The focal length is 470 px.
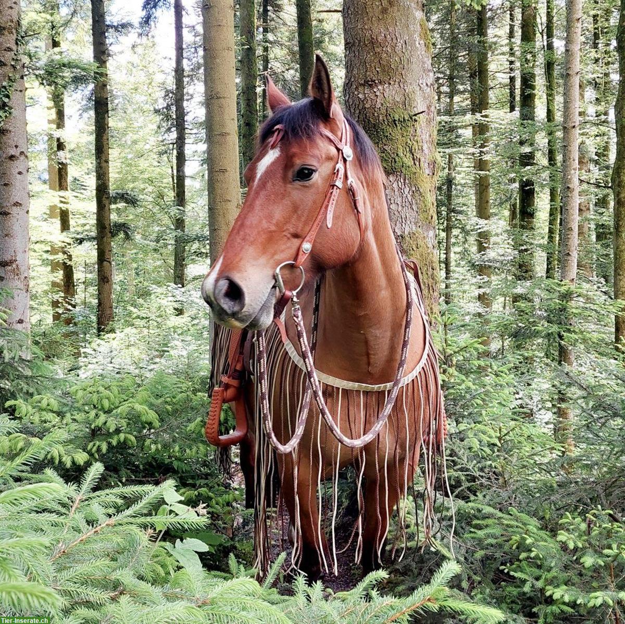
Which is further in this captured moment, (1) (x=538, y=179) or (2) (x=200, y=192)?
(2) (x=200, y=192)

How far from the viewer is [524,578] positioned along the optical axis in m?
2.11

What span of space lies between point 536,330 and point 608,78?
8.11 m

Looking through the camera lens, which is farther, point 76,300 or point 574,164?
point 76,300

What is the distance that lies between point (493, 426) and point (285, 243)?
2.23 m

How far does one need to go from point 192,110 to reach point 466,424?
15.1 m

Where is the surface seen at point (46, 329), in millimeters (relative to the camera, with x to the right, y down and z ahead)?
(-6632, 428, 11703)

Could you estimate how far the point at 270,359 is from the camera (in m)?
2.43

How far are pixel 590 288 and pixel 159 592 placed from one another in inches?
198

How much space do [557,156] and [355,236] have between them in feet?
33.1

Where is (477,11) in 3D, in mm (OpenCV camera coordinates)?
(3855, -7007, 10961)

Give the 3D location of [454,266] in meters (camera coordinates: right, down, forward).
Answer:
(3.62, -1.17, 11.95)

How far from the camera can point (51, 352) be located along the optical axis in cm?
1002

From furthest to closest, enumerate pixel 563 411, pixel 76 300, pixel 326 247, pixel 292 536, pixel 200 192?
1. pixel 200 192
2. pixel 76 300
3. pixel 563 411
4. pixel 292 536
5. pixel 326 247

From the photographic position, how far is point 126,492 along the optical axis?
4.62ft

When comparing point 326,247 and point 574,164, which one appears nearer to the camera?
point 326,247

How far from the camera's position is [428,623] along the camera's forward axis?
2033 mm

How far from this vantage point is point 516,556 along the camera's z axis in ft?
7.47

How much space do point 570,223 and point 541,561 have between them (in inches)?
192

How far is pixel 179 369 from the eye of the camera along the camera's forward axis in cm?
461

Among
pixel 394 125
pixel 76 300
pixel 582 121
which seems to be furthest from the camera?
pixel 76 300

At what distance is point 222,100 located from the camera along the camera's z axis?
13.3 feet

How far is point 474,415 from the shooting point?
3.13 metres
